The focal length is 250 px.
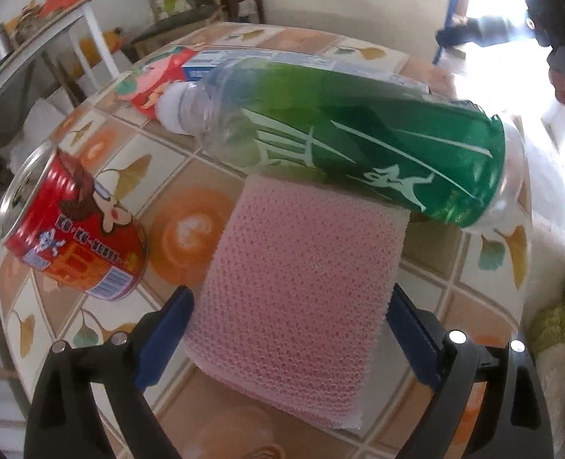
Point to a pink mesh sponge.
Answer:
(300, 283)

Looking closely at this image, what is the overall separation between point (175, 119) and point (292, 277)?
0.133 meters

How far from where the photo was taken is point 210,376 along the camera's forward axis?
10.9cm

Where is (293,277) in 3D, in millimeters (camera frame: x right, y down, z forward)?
(4, 19, 97)

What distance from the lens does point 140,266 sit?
0.136 metres

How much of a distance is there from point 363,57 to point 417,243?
0.247m

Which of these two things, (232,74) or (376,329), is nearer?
(376,329)

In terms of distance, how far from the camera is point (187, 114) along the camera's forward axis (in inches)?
5.39

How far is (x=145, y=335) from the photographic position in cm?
6.9

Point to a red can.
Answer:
(76,235)

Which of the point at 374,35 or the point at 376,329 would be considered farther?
the point at 374,35

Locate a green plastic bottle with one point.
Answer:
(352, 135)

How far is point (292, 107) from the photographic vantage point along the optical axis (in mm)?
104

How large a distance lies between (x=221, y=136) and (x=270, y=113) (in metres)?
0.034

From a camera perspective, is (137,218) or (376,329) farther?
(137,218)

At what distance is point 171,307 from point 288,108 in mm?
100

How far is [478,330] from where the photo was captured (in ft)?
0.322

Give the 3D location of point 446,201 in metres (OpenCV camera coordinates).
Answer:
(0.075, -0.013, 0.095)

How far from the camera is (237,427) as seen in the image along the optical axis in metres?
0.095

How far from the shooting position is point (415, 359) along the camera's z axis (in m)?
0.069
